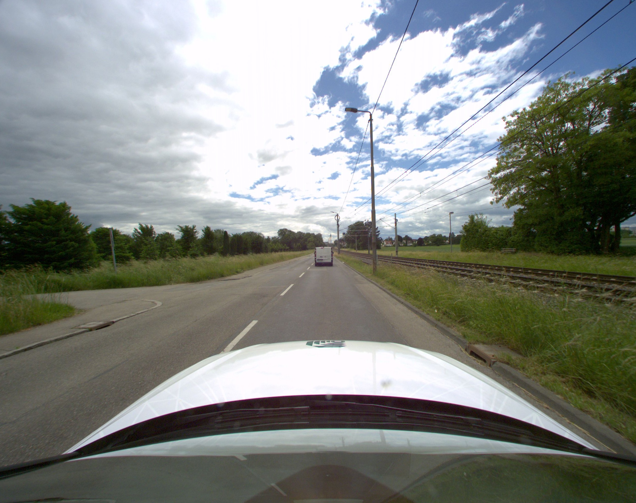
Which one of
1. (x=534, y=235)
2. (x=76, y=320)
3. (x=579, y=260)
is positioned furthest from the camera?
(x=534, y=235)

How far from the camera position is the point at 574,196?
20402 millimetres

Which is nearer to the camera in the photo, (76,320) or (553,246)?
(76,320)

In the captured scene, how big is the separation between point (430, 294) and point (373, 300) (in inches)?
64.3

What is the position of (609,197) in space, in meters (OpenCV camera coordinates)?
(22.11, -3.97, 18.34)

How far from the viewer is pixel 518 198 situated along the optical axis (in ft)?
85.2

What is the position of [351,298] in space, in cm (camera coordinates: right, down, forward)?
(93, 153, 763)

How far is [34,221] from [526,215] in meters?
40.5

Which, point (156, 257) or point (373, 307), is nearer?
point (373, 307)

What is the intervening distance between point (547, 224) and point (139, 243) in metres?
39.8

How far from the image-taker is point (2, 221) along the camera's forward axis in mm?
12225

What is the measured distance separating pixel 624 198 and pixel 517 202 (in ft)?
24.3

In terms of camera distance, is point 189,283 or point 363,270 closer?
point 189,283

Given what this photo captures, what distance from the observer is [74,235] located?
13.9 metres

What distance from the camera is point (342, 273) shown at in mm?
15879

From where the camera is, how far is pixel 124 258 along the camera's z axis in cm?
1908

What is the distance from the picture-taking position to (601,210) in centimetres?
1958

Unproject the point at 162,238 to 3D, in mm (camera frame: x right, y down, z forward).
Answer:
(-21189, -1530, 31567)

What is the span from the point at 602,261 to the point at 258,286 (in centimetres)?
1948

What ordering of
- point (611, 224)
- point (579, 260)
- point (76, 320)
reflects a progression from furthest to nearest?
point (611, 224), point (579, 260), point (76, 320)

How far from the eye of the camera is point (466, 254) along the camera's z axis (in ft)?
89.2

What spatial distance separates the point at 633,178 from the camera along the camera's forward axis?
63.2 feet

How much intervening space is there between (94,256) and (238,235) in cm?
2602
